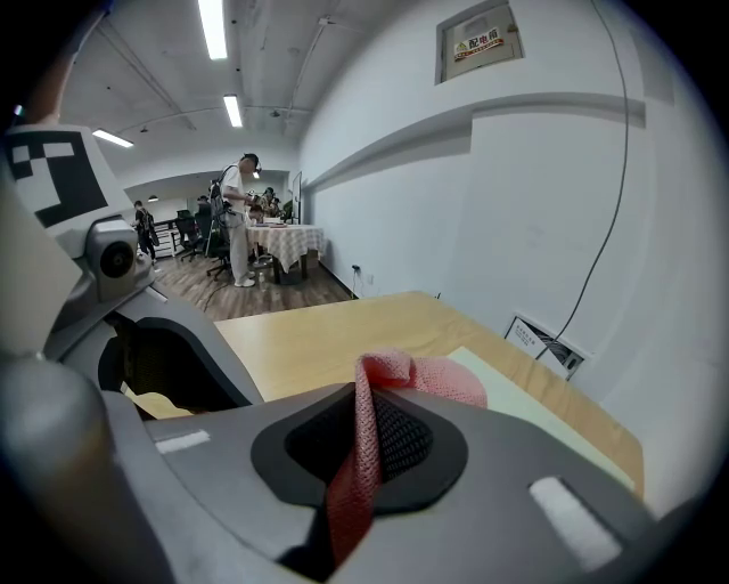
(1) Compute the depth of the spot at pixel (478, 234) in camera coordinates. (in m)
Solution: 0.596 m
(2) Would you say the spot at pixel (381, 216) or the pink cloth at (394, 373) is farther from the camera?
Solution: the spot at pixel (381, 216)
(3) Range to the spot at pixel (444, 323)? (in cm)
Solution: 32.5 cm
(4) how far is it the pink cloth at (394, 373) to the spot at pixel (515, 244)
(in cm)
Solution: 67.3 cm
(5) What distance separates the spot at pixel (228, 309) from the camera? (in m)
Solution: 1.547 m
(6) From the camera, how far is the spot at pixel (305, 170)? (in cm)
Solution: 279.9 cm
